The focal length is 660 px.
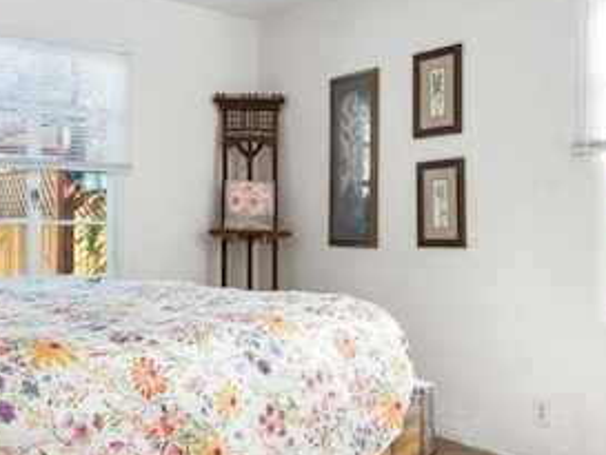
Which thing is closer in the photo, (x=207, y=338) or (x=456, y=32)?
(x=207, y=338)

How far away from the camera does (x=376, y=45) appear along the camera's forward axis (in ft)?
13.1

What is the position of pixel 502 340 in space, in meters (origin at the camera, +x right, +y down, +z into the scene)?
(0.98, 0.56, 3.36)

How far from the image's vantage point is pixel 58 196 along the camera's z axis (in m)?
3.88

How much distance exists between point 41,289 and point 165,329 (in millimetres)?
1218

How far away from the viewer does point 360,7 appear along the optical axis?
4078mm

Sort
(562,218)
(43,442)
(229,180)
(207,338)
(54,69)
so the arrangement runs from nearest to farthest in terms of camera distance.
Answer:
(43,442), (207,338), (562,218), (54,69), (229,180)

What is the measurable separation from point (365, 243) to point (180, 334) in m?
2.36

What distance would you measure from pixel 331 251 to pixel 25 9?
2.36 metres

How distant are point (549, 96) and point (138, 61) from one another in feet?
8.12

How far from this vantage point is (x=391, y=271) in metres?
3.91

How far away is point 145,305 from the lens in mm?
2360

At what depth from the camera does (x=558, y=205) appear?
3.13 meters

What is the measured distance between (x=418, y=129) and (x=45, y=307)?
228 cm

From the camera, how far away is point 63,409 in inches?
56.7

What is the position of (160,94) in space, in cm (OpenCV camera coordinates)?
(-96, -88, 429)

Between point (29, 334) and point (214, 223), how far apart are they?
2854 mm

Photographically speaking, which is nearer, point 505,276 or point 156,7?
point 505,276

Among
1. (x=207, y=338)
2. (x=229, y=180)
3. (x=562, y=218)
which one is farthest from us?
(x=229, y=180)

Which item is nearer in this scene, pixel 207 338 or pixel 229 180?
pixel 207 338

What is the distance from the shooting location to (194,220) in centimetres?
446

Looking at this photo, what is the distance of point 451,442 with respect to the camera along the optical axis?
354 centimetres

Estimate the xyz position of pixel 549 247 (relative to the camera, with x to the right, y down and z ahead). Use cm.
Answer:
(113, 9, 317)
